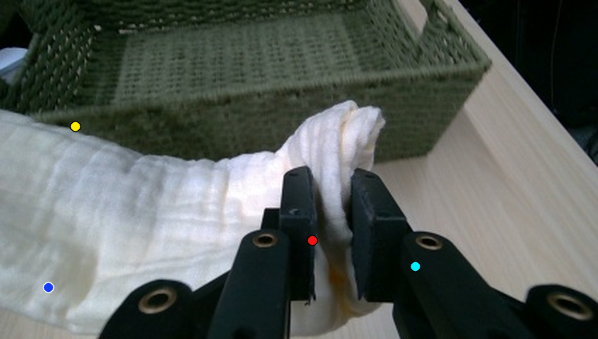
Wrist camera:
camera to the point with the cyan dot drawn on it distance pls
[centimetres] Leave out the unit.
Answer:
6.0
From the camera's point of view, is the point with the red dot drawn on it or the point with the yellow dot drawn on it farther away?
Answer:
point with the yellow dot drawn on it
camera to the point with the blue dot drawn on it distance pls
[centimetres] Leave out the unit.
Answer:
8.3
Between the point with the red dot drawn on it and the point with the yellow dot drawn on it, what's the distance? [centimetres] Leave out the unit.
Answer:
19.8
